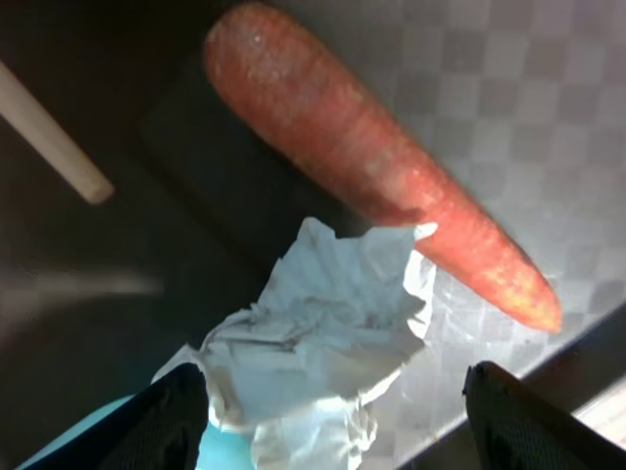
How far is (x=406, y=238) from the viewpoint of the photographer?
0.10 meters

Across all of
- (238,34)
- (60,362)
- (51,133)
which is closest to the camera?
(51,133)

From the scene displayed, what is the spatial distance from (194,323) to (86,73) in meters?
0.08

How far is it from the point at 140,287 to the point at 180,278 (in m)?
0.01

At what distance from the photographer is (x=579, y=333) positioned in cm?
14.5

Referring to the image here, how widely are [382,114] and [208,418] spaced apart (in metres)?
0.09

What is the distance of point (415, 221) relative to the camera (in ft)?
0.37

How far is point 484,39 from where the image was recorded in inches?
4.74

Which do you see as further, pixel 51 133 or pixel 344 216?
pixel 344 216

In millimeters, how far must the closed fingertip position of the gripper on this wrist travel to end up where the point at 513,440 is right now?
39

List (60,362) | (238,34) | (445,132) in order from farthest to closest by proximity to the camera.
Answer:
1. (60,362)
2. (445,132)
3. (238,34)

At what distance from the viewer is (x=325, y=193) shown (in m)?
0.13

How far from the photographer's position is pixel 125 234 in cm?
13.7

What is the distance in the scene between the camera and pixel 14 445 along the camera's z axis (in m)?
0.16

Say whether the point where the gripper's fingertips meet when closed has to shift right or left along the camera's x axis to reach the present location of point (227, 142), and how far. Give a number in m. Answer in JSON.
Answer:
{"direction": "left", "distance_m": 0.029}

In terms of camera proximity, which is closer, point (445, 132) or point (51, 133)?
point (51, 133)

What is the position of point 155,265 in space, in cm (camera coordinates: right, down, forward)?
(-5.1, 1.0, 14.0)

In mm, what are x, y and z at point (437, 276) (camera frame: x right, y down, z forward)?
(42, 14, 140)

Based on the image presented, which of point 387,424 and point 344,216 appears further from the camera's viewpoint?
point 387,424

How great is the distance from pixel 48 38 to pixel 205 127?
0.161ft

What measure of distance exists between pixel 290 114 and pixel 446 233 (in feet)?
0.17

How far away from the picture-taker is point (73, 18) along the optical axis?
121 mm

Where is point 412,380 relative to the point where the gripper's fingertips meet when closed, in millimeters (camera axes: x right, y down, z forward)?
(32, 18, 55)

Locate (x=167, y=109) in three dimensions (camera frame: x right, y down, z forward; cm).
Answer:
(-4.3, -3.7, 12.7)

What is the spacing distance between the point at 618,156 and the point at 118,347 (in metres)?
0.18

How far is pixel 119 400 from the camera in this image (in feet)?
0.50

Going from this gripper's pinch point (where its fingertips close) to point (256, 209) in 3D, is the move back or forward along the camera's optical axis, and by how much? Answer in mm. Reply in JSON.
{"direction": "forward", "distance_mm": 39}
